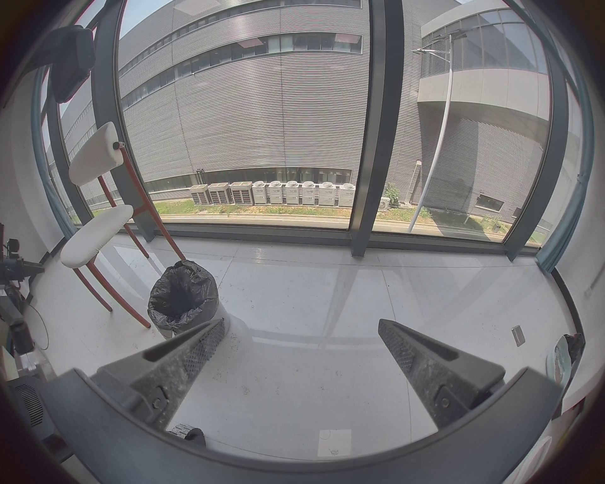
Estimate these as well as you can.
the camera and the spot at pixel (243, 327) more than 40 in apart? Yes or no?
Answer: no
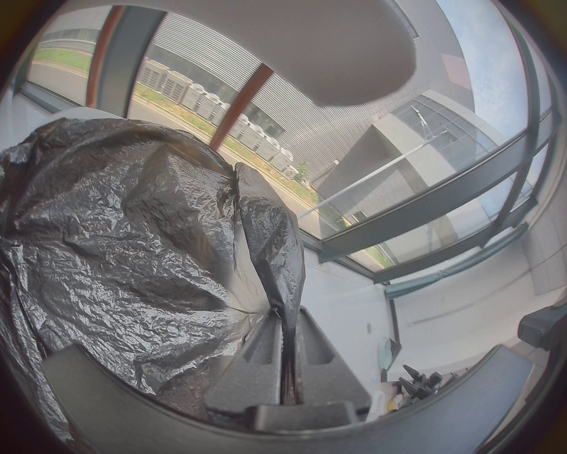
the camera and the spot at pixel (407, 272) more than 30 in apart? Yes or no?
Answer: yes
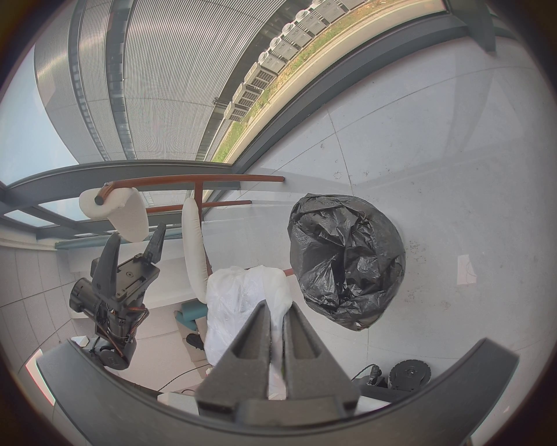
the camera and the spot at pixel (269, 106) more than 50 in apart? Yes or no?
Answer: no
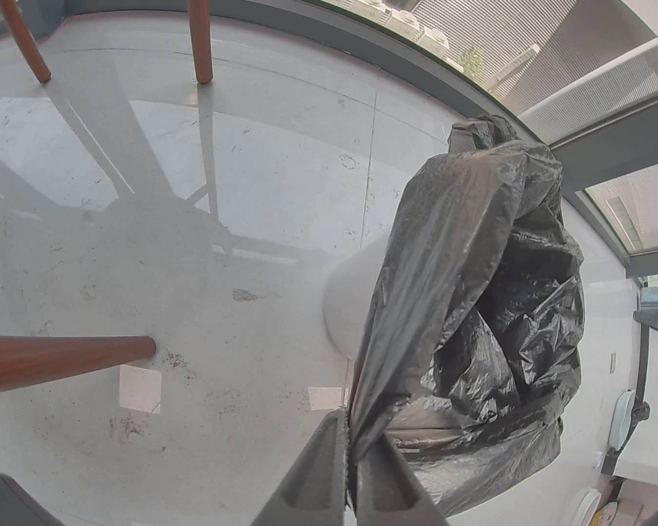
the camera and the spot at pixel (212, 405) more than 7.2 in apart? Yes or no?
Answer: yes
